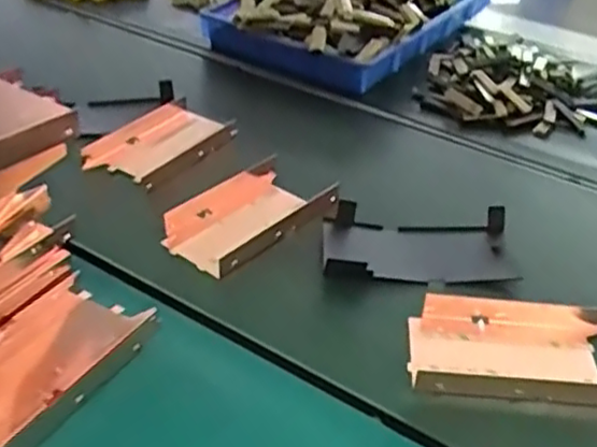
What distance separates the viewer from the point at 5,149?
0.479m

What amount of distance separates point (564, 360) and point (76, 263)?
399mm

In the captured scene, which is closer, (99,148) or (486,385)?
(486,385)

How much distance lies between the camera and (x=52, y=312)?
0.553 meters

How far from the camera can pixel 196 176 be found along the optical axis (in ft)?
2.528

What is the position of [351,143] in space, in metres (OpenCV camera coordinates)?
(0.070, -0.106, 0.921)

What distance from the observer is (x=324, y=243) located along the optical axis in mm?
672

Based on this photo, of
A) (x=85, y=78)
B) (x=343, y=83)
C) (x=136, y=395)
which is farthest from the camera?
(x=85, y=78)

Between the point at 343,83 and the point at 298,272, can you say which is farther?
the point at 343,83

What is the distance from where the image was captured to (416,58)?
3.080 ft

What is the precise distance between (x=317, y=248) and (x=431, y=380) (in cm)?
20.1

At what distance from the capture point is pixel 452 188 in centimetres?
103.2

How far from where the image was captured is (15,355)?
0.529m

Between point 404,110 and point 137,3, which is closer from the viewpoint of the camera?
point 404,110

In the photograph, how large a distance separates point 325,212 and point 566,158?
0.322 metres

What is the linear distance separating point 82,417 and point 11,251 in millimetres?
134

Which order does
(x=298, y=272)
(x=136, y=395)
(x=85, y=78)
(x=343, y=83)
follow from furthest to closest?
(x=85, y=78) > (x=343, y=83) > (x=298, y=272) > (x=136, y=395)

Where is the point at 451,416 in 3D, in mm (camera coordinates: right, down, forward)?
(115, 145, 522)

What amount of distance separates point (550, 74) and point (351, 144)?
26.9cm

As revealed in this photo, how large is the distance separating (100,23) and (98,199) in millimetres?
441

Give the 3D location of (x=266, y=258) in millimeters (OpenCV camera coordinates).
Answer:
(-30, 32, 649)

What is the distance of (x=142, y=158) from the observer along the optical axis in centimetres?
78.3

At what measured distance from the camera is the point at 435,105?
856 millimetres
